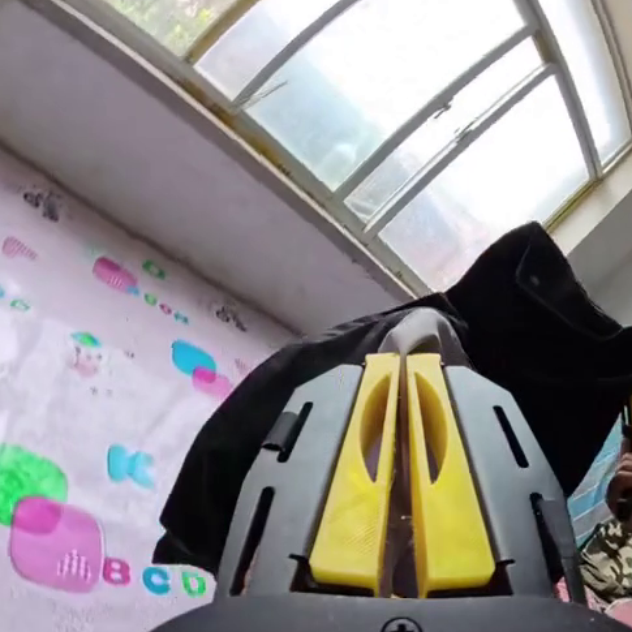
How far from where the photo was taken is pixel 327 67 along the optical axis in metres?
1.43

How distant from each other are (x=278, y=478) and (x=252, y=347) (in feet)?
4.52

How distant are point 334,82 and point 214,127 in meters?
0.59

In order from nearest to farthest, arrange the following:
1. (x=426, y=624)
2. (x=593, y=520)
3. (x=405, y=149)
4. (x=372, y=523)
1. (x=426, y=624)
2. (x=372, y=523)
3. (x=593, y=520)
4. (x=405, y=149)

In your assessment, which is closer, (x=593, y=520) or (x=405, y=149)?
(x=593, y=520)

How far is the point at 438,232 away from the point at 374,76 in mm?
981

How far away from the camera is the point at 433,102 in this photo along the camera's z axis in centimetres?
157.6

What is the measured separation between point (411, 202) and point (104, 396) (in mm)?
1732

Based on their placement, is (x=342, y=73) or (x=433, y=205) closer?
(x=342, y=73)

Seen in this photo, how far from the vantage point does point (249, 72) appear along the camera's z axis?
1.39 m

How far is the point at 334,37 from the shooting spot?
1.34 metres

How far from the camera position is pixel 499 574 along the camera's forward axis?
5.1 centimetres

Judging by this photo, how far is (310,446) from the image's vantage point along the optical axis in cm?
8.4

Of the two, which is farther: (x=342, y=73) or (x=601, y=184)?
(x=601, y=184)

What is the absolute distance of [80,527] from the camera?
48.4 centimetres

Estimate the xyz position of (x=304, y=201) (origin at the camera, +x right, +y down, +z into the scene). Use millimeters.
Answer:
(-59, -480, 1517)

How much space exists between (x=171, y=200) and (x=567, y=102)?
2.13m

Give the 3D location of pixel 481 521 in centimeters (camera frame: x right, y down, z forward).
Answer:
(3.2, 4.2, 6.1)

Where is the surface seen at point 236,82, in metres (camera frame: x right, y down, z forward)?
(-0.375, -0.993, 1.412)

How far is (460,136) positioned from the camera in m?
1.71

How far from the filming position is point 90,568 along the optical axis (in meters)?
0.44

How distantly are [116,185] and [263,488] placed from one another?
61.30 inches

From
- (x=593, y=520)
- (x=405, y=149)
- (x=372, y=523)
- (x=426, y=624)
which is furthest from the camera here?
(x=405, y=149)
